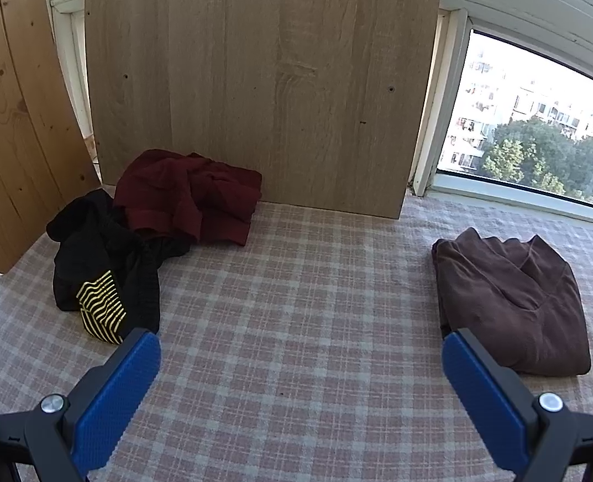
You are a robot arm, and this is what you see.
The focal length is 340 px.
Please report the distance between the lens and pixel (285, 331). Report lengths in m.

Approx. 0.377 metres

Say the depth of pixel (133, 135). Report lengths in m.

Approx. 0.508 metres

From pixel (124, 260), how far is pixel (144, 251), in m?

Approx. 0.032 metres

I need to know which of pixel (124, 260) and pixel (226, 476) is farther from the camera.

Pixel (124, 260)

